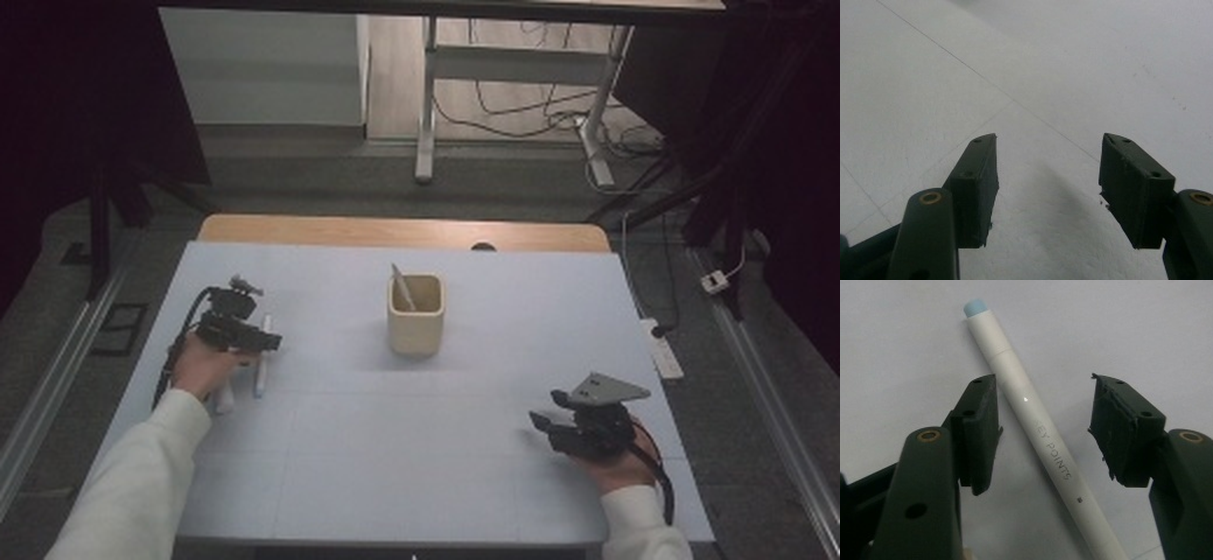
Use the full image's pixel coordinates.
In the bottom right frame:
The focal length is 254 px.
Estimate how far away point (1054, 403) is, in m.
0.119
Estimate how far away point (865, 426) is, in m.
0.110
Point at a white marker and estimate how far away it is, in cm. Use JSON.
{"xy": [1044, 440], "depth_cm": 10.7}
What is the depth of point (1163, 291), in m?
0.131
